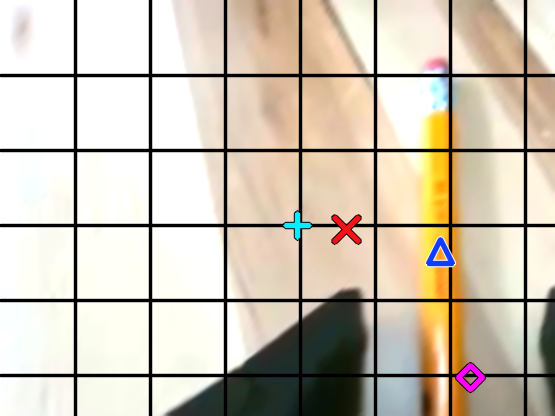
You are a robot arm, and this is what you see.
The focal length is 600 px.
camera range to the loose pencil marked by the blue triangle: 9.8 cm
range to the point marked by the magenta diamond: 8.9 cm
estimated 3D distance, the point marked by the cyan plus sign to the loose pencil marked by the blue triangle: 2.7 cm
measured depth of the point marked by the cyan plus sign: 11.0 cm
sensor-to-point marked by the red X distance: 10.8 cm
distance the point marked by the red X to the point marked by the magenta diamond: 3.4 cm
